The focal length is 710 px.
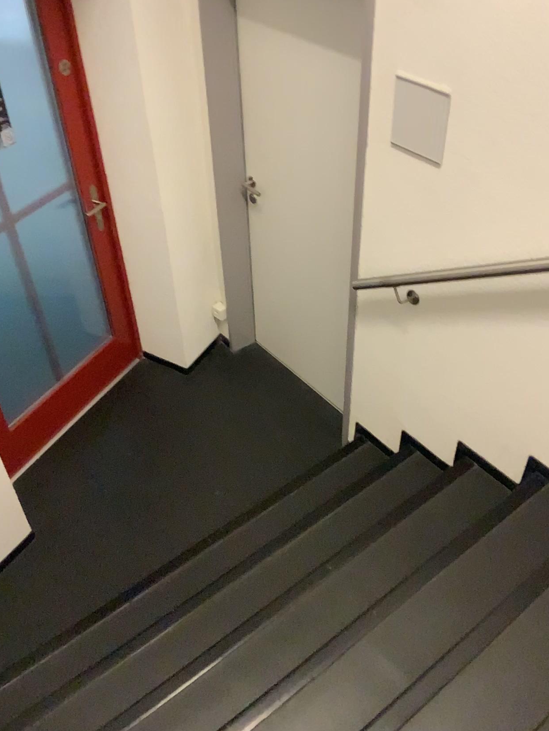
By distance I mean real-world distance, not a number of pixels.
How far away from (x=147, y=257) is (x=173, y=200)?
339 millimetres

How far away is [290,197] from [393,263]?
784mm

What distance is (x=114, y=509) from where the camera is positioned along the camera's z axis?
10.4 ft

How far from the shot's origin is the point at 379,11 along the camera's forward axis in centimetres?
202

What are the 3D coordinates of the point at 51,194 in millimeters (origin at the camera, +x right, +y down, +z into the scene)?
(-969, -744, 3051)

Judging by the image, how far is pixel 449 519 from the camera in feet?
8.02

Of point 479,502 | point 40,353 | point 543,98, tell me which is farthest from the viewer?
point 40,353

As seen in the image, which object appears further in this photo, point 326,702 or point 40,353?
point 40,353

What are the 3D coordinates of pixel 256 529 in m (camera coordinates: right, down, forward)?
(-0.07, 0.64, 2.79)

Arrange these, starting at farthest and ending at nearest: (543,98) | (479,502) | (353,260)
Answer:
(353,260) > (479,502) > (543,98)

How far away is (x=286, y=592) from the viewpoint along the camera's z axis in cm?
232

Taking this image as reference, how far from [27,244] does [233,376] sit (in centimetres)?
129

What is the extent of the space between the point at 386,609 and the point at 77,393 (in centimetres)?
210

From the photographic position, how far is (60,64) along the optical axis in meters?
2.79

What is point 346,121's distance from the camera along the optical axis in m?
2.58

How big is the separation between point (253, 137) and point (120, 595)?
1994 mm

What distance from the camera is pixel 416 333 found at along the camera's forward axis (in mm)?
2584

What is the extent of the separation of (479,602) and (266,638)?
642mm

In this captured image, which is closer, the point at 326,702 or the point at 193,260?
the point at 326,702

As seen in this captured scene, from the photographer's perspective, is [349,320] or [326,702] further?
[349,320]

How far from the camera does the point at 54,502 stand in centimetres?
320

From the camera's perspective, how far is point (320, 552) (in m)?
2.49

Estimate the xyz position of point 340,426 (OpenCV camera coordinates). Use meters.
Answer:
(0.30, 0.28, 3.25)
